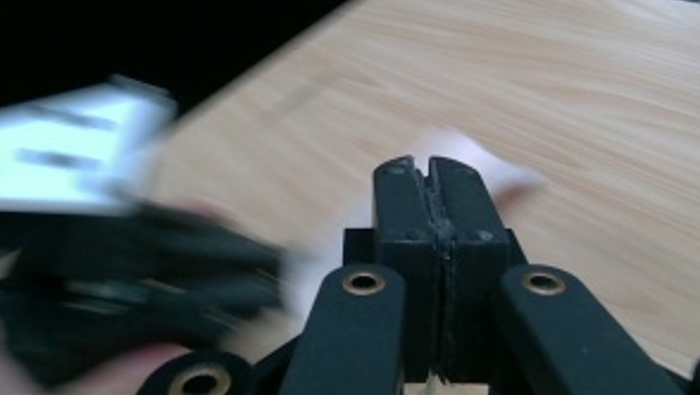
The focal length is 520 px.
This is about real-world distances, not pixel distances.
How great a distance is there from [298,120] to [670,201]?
0.884 feet

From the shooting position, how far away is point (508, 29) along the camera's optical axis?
0.416 metres

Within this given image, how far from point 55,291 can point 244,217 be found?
0.193m

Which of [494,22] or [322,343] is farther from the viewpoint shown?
[494,22]

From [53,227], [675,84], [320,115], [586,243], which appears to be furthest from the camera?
[320,115]

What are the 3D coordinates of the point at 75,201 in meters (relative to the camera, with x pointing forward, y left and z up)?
(0.157, 0.081, -0.001)

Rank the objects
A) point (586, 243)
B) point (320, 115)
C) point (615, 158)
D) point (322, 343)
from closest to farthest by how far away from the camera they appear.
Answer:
1. point (322, 343)
2. point (586, 243)
3. point (615, 158)
4. point (320, 115)

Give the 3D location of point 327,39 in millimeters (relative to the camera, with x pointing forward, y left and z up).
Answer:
(491, 21, 152)

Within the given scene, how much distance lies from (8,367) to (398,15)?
417 millimetres

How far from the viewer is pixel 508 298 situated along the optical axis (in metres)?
0.069

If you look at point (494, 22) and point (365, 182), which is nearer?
point (365, 182)

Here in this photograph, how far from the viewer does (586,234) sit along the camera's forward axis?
272 mm

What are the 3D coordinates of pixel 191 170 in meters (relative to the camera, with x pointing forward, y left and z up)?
(0.419, 0.125, 0.022)

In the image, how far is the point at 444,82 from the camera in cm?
39.5

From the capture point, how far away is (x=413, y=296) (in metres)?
0.079

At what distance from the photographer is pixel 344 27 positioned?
1.632ft

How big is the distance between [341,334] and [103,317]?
14.2 cm

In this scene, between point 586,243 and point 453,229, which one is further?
point 586,243

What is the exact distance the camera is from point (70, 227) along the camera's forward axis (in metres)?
0.159

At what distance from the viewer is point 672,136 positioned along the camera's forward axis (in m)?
0.295

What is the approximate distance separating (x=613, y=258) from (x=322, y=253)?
0.535ft

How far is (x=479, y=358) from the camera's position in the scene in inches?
3.10

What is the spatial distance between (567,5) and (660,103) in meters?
0.140
